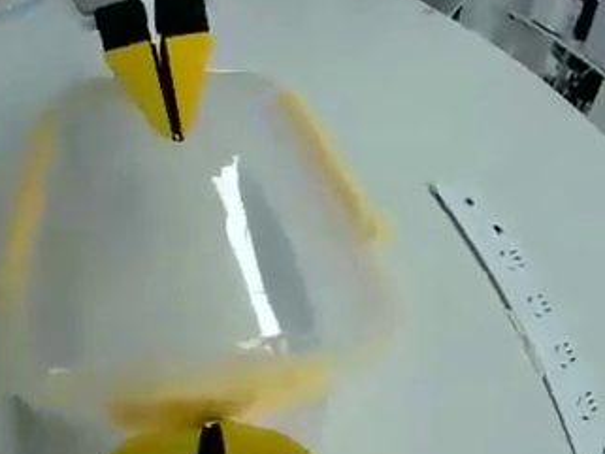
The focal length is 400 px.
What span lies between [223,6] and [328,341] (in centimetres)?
64.8

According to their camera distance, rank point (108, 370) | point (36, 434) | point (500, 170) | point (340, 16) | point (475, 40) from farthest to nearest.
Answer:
point (475, 40), point (340, 16), point (500, 170), point (108, 370), point (36, 434)

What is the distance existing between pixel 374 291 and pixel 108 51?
0.196 metres

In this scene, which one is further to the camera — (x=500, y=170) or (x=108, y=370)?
(x=500, y=170)

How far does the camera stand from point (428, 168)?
1.158ft

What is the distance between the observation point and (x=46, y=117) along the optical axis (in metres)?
0.310

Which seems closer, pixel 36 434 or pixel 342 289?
pixel 36 434

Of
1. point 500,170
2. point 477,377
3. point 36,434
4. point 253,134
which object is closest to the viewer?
point 36,434

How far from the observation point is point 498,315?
248 millimetres

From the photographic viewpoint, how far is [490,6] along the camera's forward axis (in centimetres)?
223.5

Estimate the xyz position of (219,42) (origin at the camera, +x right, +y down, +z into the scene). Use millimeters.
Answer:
(-100, -251, 489)

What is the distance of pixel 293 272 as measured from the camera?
23.9 centimetres

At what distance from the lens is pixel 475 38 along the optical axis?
862 mm

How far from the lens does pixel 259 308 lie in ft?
0.710

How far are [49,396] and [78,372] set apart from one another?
0.020m

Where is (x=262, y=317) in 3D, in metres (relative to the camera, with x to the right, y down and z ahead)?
(-0.021, 0.049, 0.213)

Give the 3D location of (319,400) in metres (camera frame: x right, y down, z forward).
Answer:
(0.011, 0.085, 0.185)

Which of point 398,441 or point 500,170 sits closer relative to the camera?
point 398,441

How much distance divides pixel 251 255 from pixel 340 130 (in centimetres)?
17.7

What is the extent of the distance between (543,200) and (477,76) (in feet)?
1.086

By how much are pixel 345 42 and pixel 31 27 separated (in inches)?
20.87

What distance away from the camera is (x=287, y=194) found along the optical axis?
11.29 inches

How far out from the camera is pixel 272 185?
0.292 meters
